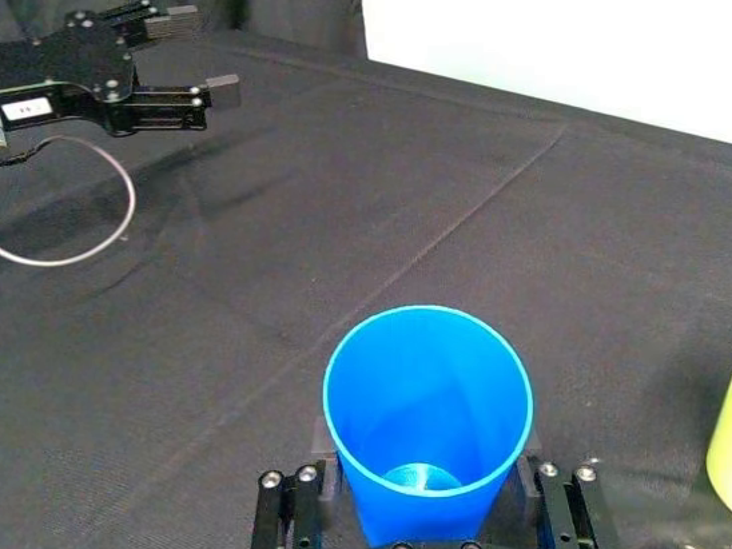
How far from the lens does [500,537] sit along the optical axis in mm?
193

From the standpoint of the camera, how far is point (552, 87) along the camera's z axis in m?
0.754

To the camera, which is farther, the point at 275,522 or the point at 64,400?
the point at 64,400

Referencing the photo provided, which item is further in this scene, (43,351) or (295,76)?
(295,76)

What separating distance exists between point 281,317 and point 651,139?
12.73 inches

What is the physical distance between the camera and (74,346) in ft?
0.998

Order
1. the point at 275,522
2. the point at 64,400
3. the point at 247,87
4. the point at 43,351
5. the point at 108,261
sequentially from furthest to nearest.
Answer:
the point at 247,87, the point at 108,261, the point at 43,351, the point at 64,400, the point at 275,522

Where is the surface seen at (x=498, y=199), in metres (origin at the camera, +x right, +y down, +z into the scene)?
(0.094, -0.053, 0.368)

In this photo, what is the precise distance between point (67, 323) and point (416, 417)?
0.774 feet

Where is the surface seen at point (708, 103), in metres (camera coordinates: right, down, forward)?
(0.420, -0.210, 0.617)

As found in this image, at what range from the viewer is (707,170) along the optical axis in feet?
1.201

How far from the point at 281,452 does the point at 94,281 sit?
193 mm

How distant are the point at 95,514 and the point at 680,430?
0.252 m

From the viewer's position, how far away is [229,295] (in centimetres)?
32.3

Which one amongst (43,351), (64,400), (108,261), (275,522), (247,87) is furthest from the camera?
(247,87)

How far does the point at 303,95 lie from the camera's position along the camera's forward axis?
55.2 centimetres

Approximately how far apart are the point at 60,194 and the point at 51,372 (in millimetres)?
207

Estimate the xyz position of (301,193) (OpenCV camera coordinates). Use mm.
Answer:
(-49, -62, 404)

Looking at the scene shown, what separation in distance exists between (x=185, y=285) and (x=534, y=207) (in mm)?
236

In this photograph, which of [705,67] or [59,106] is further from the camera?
[705,67]

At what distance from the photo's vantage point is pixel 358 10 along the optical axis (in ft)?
2.580

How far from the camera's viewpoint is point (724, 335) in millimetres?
256

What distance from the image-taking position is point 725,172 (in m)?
0.361
